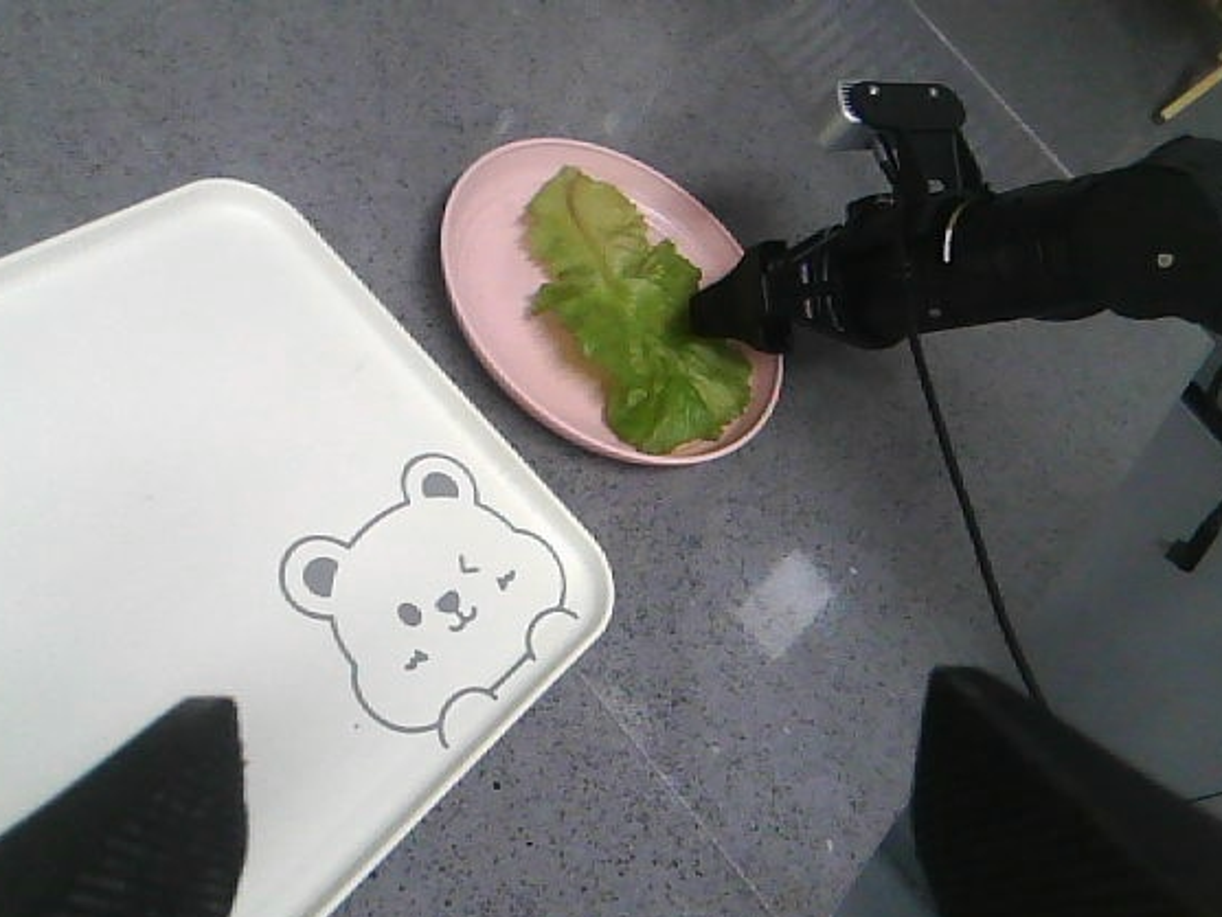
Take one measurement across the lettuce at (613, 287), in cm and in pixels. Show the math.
Actual size ≈ 16.3 cm
Endpoints: (545, 185), (713, 437)
Apparent size = √((713 − 545)² + (437 − 185)²) = 303 px
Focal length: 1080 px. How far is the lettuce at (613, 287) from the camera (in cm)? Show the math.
Depth = focal length × actual size / apparent size = 1080 × 16.3 / 303 = 58.1 cm
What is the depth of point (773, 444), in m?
0.595
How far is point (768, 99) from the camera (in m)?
0.753
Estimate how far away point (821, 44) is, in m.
0.821
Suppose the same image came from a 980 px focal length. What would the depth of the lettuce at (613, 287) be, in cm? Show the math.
Depth = focal length × actual size / apparent size = 980 × 16.3 / 303 = 52.7 cm
